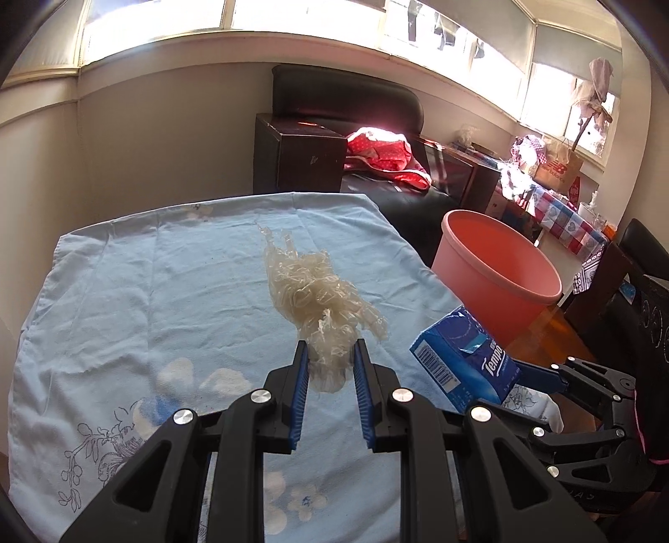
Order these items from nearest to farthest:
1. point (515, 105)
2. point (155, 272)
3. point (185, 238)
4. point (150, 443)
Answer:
point (150, 443) → point (155, 272) → point (185, 238) → point (515, 105)

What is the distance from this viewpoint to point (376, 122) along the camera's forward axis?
3.507 ft

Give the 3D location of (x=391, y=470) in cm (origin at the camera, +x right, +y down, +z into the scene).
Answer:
(3.9, 12.4, 13.5)

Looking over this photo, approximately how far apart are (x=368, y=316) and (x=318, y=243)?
7.91 inches

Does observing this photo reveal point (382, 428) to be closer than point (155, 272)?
Yes

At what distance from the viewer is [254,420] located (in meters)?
0.068

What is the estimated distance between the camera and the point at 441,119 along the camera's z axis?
1416 mm

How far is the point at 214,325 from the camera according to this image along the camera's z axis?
0.684 feet

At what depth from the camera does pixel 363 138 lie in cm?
86.3

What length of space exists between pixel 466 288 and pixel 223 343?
286mm

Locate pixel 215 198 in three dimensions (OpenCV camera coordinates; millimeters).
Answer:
(-648, -474, 1268)

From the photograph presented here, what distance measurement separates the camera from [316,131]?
642 millimetres

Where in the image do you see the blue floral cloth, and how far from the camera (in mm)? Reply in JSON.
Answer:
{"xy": [138, 301], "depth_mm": 208}

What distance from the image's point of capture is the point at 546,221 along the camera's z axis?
42.66 inches

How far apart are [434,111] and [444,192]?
2.828 ft

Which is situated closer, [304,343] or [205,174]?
[304,343]

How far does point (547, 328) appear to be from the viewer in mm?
967

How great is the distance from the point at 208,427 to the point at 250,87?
133.3 cm

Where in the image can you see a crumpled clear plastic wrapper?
(312, 288)
